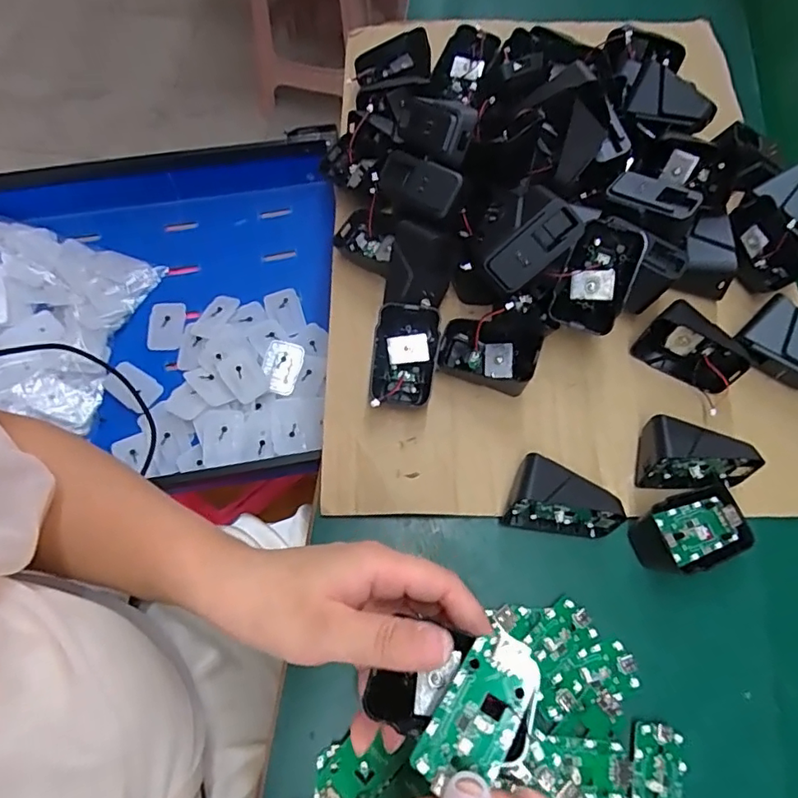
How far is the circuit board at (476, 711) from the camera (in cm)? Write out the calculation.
Edge pixels: (515, 638), (438, 797)
True size: about 7.2 cm
Size in the image = sqrt((515 - 438)^2 + (797 - 638)^2) = 177 px
Focal length: about 530 px
Distance = focal length * true size / size in the image = 530 * 7.2 / 177 = 21.6 cm
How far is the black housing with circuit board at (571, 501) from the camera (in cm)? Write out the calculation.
Edge pixels: (512, 483), (625, 521)
True size: about 7.6 cm
Size in the image = sqrt((625 - 512)^2 + (521 - 483)^2) = 119 px
Distance = focal length * true size / size in the image = 530 * 7.6 / 119 = 33.8 cm
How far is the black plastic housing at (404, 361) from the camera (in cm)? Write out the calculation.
Edge pixels: (410, 304), (398, 405)
True size: about 7.3 cm
Size in the image = sqrt((410 - 398)^2 + (405 - 304)^2) = 102 px
Distance = focal length * true size / size in the image = 530 * 7.3 / 102 = 37.9 cm
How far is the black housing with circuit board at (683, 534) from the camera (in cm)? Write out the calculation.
Edge pixels: (637, 558), (738, 507)
True size: about 7.3 cm
Size in the image = sqrt((738 - 637)^2 + (558 - 507)^2) = 113 px
Distance = focal length * true size / size in the image = 530 * 7.3 / 113 = 34.2 cm
